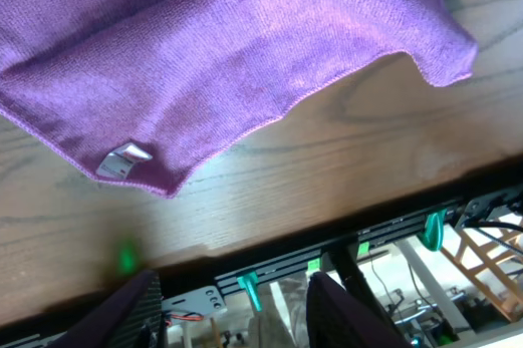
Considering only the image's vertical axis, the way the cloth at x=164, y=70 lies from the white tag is up.
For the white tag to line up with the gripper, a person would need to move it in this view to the right.
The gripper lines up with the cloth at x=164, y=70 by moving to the left.
